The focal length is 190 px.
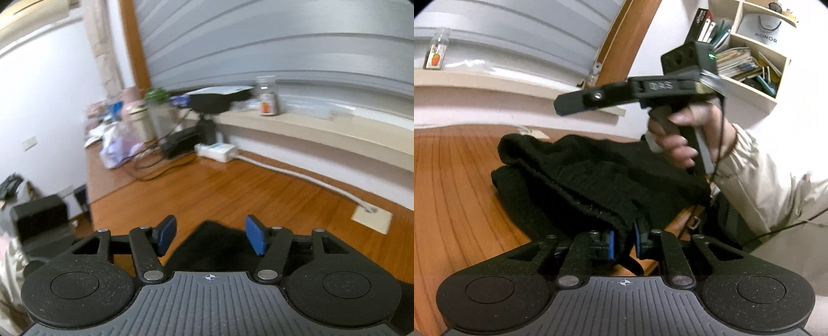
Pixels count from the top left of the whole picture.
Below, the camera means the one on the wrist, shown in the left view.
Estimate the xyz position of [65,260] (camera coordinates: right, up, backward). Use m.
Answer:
(-0.054, -0.033, -0.051)

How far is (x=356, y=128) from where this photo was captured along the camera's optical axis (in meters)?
0.264

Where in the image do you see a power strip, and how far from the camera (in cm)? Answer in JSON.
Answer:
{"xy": [218, 151], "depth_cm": 49.0}

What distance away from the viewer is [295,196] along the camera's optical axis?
0.324 metres

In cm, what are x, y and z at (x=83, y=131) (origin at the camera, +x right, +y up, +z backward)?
(-114.6, 36.3, -143.7)

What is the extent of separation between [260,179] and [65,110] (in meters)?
1.728

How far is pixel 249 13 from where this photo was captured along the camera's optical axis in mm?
365

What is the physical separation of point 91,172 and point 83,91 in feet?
3.790

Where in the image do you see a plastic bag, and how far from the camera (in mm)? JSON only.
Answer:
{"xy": [116, 153], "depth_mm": 605}

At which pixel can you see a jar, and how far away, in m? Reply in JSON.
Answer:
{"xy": [268, 99], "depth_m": 0.372}

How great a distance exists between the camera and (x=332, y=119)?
0.312 meters

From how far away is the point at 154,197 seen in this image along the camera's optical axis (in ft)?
1.349

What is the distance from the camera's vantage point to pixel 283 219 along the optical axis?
28.6 cm

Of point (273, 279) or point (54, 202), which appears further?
point (54, 202)

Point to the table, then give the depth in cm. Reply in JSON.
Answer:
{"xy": [233, 194], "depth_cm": 37.0}

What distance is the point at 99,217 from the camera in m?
0.386

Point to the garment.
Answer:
(212,248)

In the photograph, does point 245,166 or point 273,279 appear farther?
point 245,166

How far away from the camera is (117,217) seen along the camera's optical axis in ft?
1.226

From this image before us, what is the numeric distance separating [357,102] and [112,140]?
0.701m

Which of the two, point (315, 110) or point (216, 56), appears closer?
point (315, 110)

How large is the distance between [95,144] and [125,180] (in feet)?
2.428
